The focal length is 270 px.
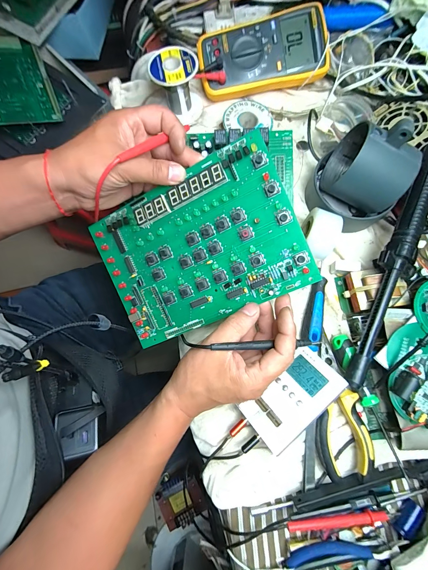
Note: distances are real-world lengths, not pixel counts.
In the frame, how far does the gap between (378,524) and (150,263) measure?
376 millimetres

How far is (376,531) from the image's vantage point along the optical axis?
0.945ft

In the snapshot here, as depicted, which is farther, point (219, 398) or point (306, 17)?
point (306, 17)

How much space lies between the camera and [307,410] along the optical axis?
0.27m

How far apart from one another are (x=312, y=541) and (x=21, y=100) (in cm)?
81.6

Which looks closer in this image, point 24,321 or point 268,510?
point 268,510

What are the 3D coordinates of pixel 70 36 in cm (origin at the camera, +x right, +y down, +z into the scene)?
(-31.7, -55.1, 59.0)

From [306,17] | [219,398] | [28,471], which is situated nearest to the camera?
[219,398]

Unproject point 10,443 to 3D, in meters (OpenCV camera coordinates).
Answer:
(-0.196, 0.153, 0.257)

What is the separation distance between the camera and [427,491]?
297 mm

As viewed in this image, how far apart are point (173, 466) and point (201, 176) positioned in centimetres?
92.5

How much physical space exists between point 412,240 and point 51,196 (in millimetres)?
376

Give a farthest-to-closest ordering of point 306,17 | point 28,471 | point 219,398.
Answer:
point 306,17
point 28,471
point 219,398

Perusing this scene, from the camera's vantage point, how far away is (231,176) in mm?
269

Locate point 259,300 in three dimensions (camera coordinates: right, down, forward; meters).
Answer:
(0.048, 0.016, 0.281)

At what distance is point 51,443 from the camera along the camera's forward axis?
0.27 metres

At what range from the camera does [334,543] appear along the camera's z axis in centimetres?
27.4

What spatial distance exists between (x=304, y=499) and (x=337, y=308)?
20.8 centimetres

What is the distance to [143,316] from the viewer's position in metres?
0.32

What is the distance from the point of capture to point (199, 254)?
283 mm

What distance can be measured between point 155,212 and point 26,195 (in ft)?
0.40

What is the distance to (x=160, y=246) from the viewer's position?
0.30 meters

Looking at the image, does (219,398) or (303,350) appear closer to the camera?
(219,398)
